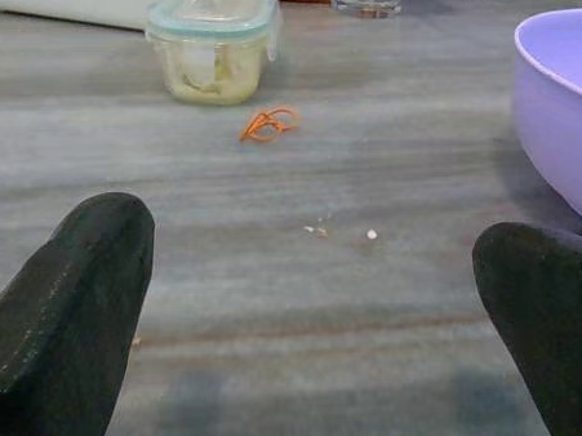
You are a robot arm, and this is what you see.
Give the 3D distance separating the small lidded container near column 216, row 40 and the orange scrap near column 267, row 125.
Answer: 5.0 centimetres
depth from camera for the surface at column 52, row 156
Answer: 24.0 centimetres
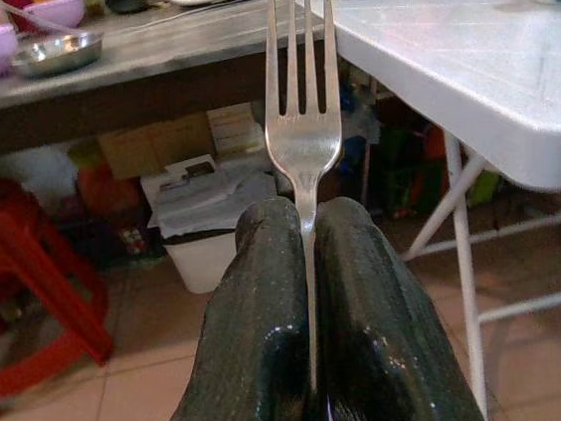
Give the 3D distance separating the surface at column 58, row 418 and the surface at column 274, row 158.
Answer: 108.7 centimetres
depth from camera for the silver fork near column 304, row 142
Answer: 11.8 centimetres
